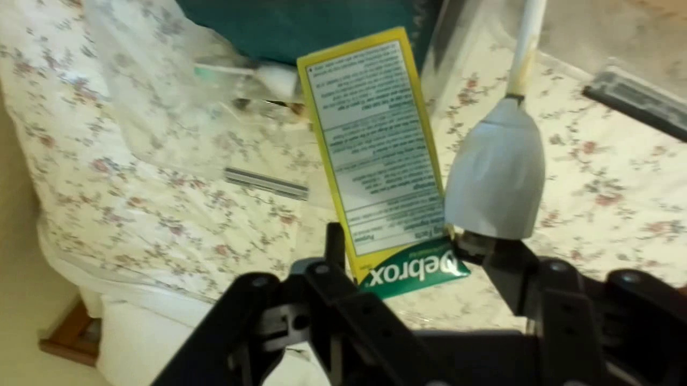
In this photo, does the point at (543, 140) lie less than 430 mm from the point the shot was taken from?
No
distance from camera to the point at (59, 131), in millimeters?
799 mm
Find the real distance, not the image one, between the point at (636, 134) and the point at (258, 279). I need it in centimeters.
72.6 cm
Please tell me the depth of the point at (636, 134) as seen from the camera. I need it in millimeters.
633 mm
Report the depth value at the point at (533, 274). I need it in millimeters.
126 mm
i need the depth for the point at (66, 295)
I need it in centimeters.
136.2 cm
